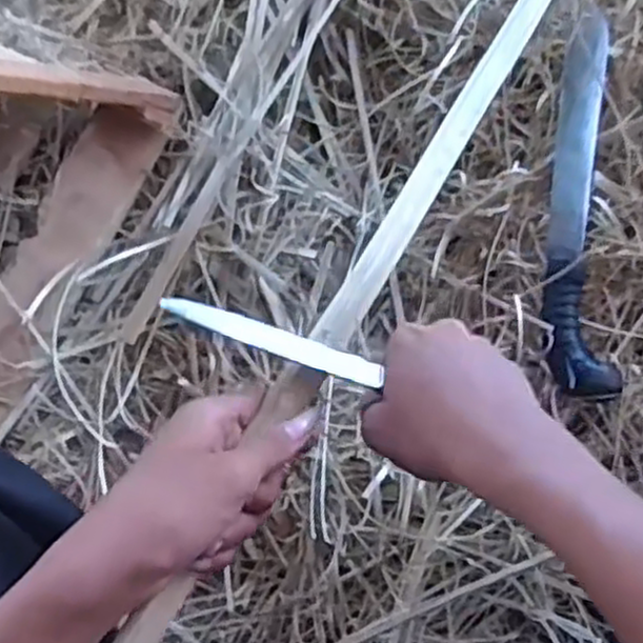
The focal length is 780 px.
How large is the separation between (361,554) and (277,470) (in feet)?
1.04

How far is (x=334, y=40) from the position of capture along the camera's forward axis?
848 millimetres

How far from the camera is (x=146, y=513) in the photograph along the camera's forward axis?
343 millimetres

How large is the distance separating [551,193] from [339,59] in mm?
284

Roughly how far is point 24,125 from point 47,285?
0.18 metres

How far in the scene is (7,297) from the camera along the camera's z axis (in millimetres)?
739

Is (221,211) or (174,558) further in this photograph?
(221,211)

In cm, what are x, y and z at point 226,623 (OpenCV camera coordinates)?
(-8.3, 26.8, 68.1)

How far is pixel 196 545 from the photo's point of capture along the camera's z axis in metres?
0.35

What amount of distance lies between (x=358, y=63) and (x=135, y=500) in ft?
1.99

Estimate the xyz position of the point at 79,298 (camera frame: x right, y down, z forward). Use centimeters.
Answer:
(-23.1, -2.0, 76.4)

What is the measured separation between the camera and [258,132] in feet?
2.59

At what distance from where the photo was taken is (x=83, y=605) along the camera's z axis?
33.1cm

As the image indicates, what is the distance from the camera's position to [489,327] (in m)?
0.70

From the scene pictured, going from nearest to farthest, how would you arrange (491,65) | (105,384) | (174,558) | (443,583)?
(174,558), (491,65), (443,583), (105,384)

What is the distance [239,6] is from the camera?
0.86 metres

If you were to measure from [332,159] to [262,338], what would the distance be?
44.2 cm

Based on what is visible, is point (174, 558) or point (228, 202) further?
point (228, 202)

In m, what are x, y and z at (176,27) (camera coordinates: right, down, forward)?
(-0.153, -0.309, 0.862)

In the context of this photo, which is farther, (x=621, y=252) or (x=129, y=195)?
(x=129, y=195)

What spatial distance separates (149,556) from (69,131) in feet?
1.97

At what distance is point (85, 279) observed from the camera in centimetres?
76.9

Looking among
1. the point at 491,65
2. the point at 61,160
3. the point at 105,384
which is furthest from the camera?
the point at 61,160
